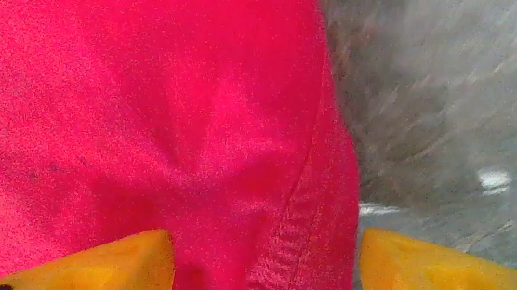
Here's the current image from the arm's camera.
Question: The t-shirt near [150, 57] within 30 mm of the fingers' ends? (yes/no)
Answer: No

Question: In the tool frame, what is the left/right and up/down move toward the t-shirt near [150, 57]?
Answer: Left by 33 mm, then up by 41 mm

